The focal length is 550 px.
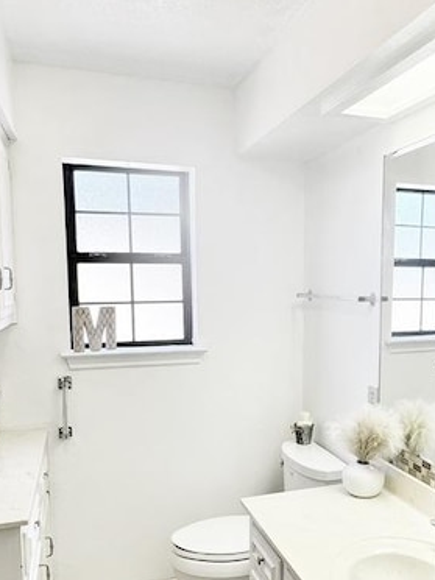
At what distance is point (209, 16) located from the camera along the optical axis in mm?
2145

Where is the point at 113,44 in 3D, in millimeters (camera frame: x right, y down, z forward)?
(-414, -1009, 2448)

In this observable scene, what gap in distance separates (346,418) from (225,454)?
3.39 feet

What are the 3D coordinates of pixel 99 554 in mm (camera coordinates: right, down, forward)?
(-582, 1339, 2723)

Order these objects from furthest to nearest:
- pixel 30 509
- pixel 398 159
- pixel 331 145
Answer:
pixel 331 145
pixel 398 159
pixel 30 509

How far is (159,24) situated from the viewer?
224cm

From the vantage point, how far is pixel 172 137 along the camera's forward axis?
2.81 meters

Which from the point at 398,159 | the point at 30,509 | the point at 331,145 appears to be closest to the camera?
the point at 30,509

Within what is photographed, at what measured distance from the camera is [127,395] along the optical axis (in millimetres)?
2763

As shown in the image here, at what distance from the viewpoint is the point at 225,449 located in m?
2.91

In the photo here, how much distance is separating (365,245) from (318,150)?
0.63 meters

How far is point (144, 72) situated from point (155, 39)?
354 millimetres

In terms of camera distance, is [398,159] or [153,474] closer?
[398,159]

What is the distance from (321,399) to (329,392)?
0.34 feet

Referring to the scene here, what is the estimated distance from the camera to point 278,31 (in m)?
2.23

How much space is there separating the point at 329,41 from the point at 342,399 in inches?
60.3

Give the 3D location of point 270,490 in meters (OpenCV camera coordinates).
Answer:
(0.31, 1.13, 2.94)

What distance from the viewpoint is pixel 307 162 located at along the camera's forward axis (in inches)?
116

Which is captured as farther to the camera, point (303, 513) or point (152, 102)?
point (152, 102)

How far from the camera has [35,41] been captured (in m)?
2.45

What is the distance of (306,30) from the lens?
2000mm

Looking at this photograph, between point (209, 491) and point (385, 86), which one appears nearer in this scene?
point (385, 86)

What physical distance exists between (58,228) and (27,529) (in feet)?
4.65
